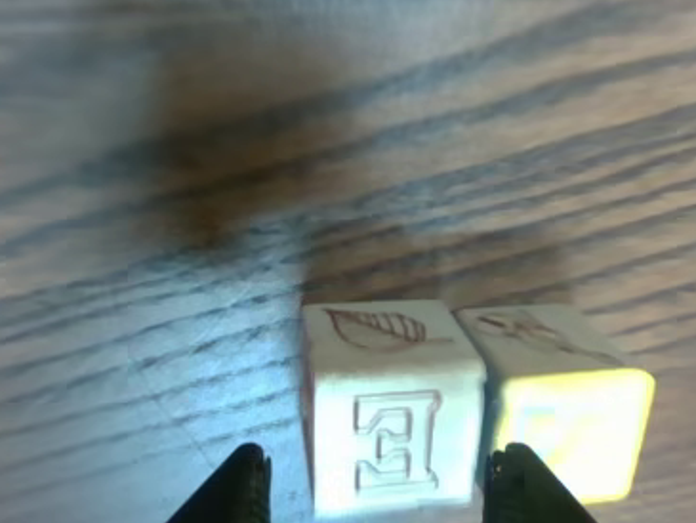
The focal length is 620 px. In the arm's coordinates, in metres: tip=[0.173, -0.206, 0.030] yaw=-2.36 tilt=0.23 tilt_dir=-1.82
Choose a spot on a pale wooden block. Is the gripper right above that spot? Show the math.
Pale wooden block: pixel (395, 363)
Where the gripper would land: (353, 428)
Error right in the image ≈ 0.008 m
Error up in the image ≈ 0.011 m
Image right, in the arm's axes = (cos(yaw), sin(yaw)) = (cos(-2.36), sin(-2.36)) = (-0.710, -0.704)
Image up, in the arm's axes = (-sin(yaw), cos(yaw)) = (0.704, -0.710)
Move = error right × image right + error up × image up = 0.008 × (-0.710, -0.704) + 0.011 × (0.704, -0.710) = (0.002, -0.013) m
New position = tip + move = (0.173, -0.206) + (0.002, -0.013) = (0.175, -0.219) m
Length of the move = √(0.002² + (-0.013)²) = 0.013 m
Lined up (within 0.02 m)? 0.013 < 0.02, so yes
